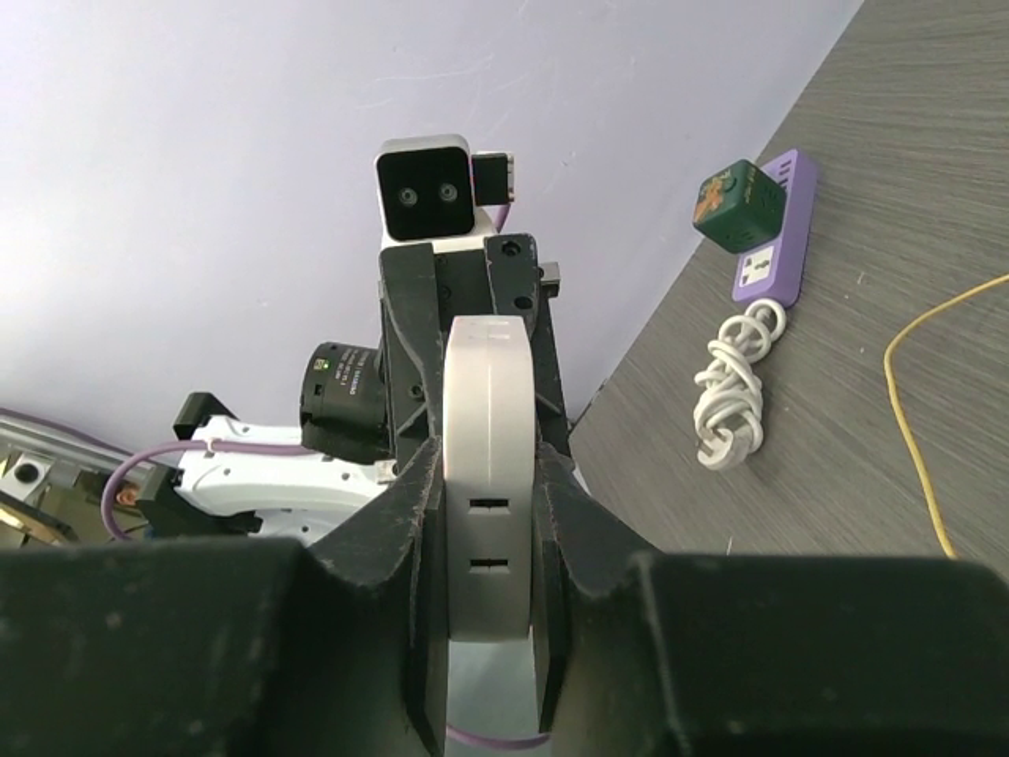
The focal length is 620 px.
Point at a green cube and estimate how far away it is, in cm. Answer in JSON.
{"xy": [741, 204], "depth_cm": 52.8}
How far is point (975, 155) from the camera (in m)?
0.44
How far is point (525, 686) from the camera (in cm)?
66.7
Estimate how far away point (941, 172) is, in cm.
46.1
